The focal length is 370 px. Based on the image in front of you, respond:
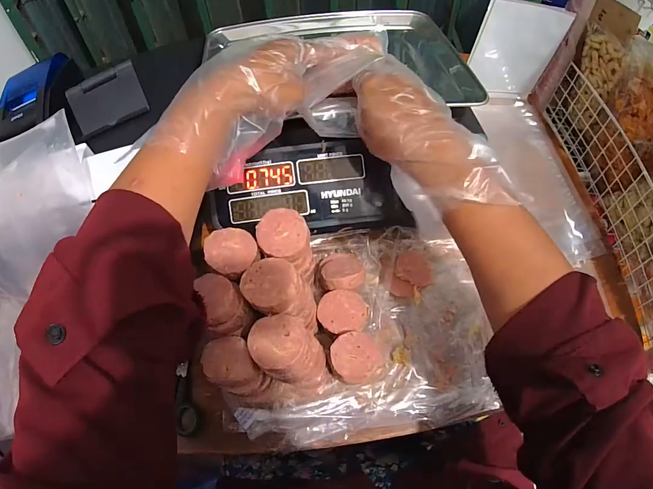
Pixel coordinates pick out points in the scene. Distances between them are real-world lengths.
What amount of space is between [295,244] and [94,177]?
201 millimetres

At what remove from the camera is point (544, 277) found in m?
0.21

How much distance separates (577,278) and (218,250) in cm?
27.0

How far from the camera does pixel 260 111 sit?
269 millimetres

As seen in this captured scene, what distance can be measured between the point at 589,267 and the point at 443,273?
214 mm

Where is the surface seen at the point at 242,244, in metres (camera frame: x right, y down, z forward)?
(-0.068, 0.000, 0.296)

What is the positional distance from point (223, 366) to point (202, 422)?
112mm

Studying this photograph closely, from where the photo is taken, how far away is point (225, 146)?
0.824 feet

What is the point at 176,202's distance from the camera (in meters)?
0.21

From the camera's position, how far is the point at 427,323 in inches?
14.49

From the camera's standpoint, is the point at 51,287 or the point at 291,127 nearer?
the point at 51,287

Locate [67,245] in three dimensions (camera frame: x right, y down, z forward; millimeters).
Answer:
(-149, -2, 175)

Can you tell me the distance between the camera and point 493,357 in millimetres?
238

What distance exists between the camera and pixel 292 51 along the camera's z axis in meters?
0.28

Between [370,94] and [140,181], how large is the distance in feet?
0.62

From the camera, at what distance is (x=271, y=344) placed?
25.5 cm

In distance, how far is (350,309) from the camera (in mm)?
338

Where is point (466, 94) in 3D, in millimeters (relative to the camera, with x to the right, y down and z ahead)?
(163, -173, 379)

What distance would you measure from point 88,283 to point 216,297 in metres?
0.12
